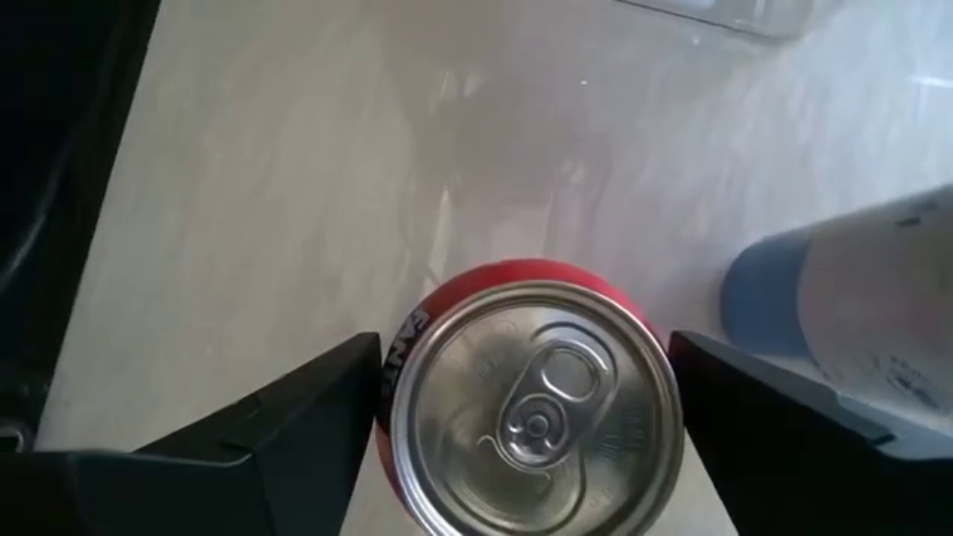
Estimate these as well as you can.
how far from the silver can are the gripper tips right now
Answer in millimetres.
Roughly 25 mm.

